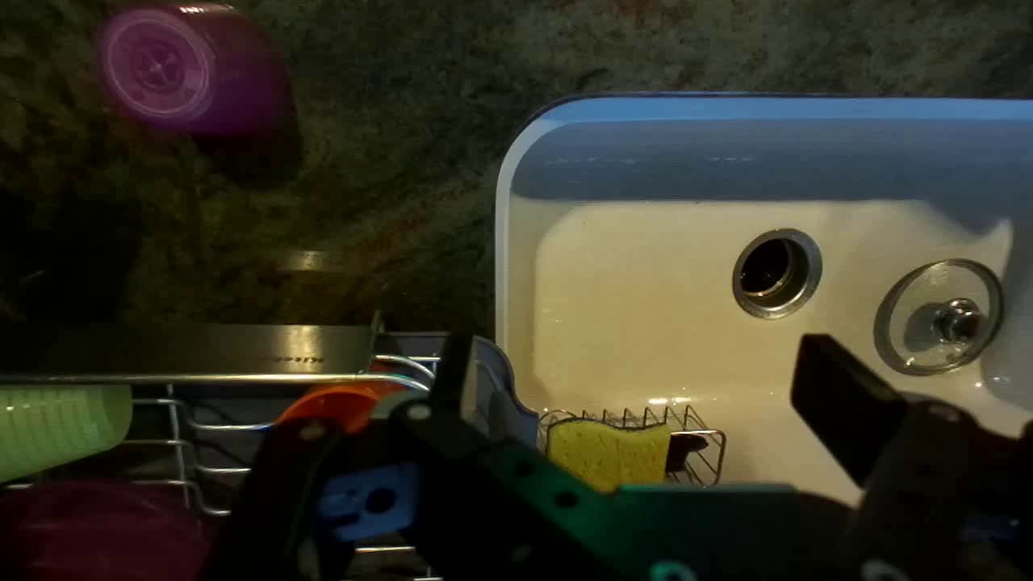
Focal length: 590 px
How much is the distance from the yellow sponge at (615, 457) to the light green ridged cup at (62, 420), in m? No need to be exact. about 0.43 m
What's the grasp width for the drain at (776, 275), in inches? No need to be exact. about 4 in
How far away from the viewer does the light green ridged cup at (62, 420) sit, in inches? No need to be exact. about 12 in
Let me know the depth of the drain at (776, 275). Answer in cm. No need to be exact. about 72 cm
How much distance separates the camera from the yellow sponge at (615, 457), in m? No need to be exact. about 0.57 m
